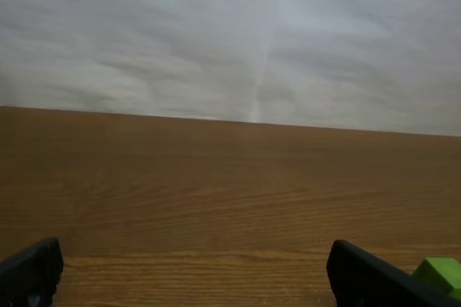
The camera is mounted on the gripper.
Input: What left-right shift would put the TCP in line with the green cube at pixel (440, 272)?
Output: right 18.3 centimetres
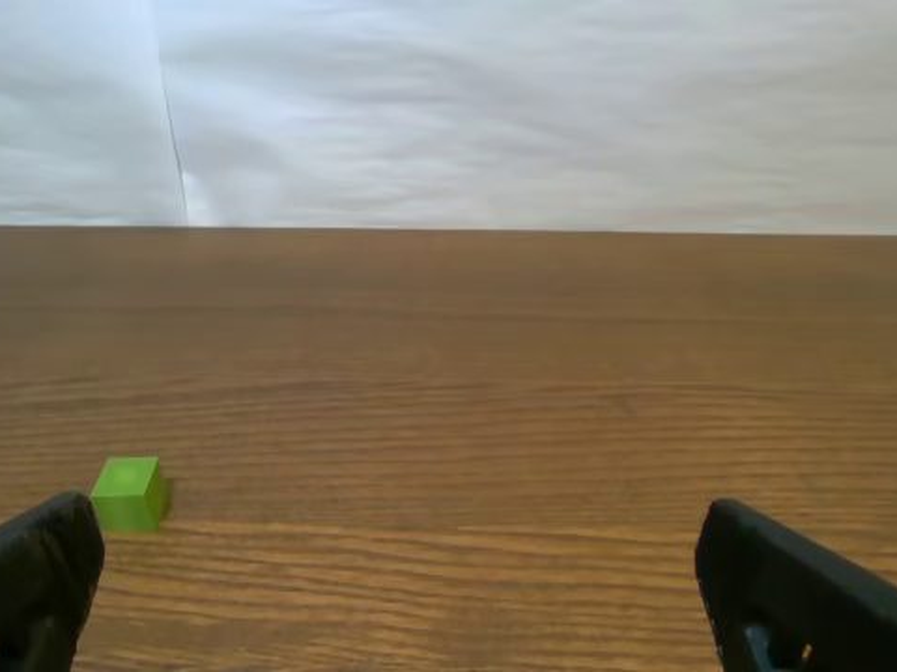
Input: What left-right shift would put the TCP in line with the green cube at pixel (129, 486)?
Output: left 14.0 centimetres
